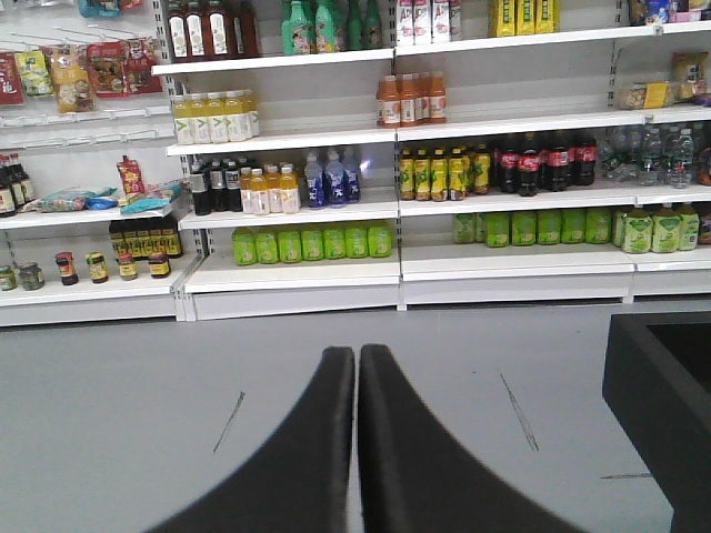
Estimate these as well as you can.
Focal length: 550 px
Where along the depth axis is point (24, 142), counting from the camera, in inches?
94.4 in
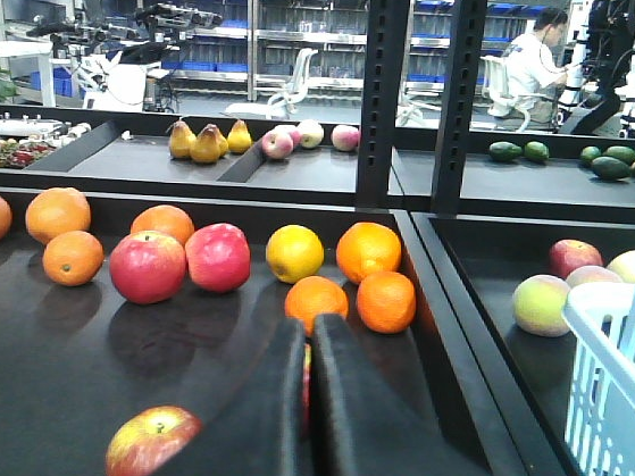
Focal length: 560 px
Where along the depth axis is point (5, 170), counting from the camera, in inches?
39.9 in
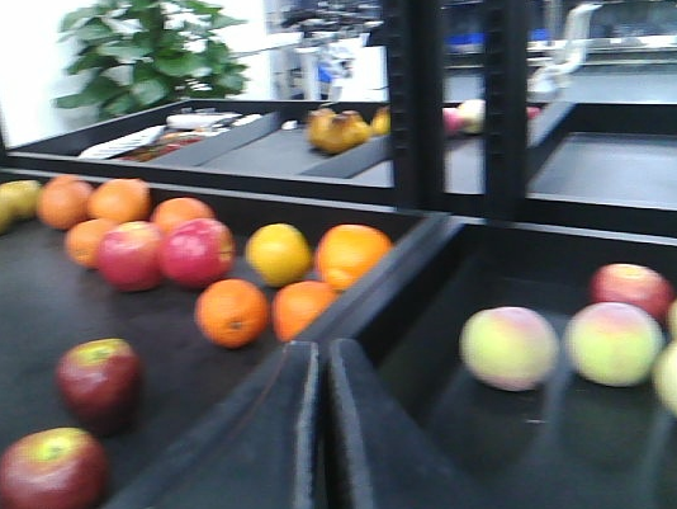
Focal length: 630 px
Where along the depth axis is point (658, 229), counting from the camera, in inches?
31.5 in
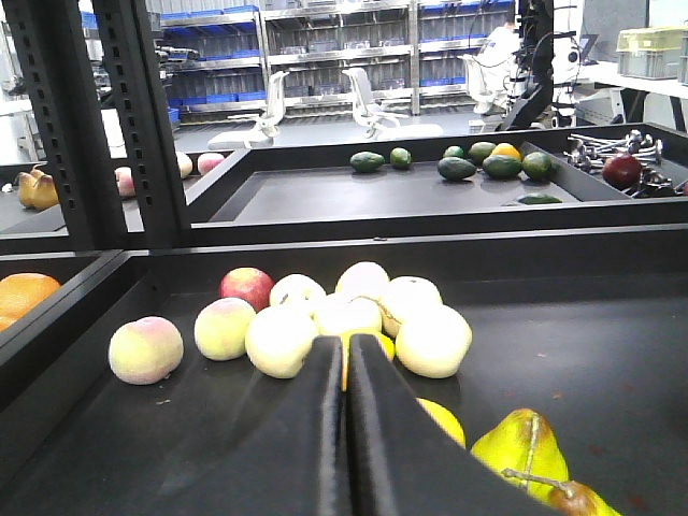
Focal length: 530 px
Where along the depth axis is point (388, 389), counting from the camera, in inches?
3.6 in
